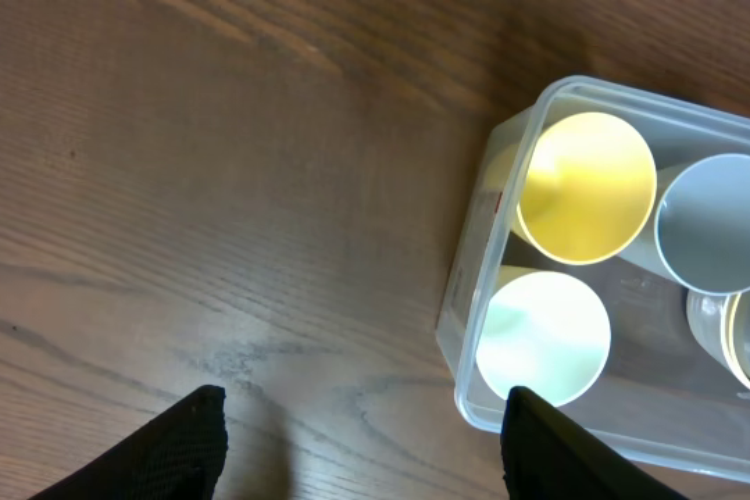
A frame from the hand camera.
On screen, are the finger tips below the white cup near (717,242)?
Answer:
yes
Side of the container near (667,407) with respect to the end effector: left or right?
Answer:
right
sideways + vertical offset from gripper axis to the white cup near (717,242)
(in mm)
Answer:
right 216; down 41
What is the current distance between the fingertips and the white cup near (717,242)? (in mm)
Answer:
279
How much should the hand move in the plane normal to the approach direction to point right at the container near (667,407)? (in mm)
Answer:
right 245; down 195
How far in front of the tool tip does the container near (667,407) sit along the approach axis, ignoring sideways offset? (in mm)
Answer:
193
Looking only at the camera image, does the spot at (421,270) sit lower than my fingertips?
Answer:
no
